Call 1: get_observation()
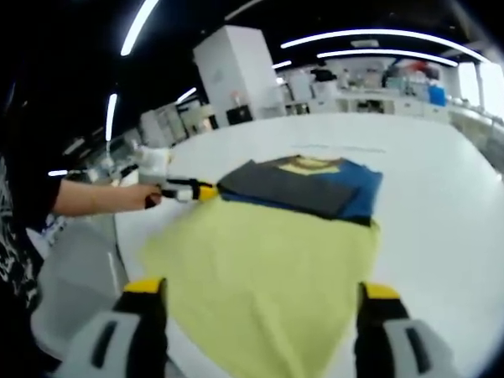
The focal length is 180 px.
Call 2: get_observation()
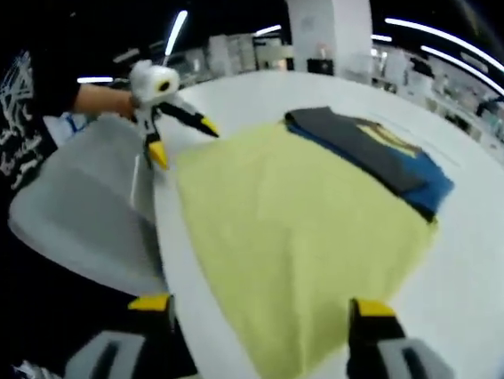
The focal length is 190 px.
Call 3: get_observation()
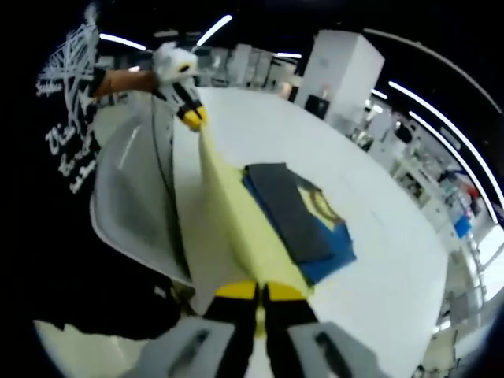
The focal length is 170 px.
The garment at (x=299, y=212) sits 34.9 cm from the camera.
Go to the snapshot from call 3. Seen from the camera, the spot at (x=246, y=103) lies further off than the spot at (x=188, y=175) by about 52.7 cm.
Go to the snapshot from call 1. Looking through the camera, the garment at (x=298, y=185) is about 30.0 cm away.
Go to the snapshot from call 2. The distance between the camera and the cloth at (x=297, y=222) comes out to 17.8 cm.
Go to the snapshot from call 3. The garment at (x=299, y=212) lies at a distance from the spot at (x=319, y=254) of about 10.0 cm.
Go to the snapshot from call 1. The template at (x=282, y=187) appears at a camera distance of 30.9 cm.
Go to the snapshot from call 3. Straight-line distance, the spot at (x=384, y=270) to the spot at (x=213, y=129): 70.8 cm.
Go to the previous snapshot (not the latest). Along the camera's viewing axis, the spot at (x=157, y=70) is 22.6 cm out.
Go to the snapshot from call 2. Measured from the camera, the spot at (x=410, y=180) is 18.1 cm away.
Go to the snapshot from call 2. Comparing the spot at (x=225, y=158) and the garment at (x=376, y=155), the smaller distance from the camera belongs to the garment at (x=376, y=155).
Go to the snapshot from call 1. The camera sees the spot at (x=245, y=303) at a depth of 16.5 cm.
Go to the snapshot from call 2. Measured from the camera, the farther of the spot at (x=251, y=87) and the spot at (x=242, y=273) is the spot at (x=251, y=87).
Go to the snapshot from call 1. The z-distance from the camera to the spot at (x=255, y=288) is 17.7 cm.
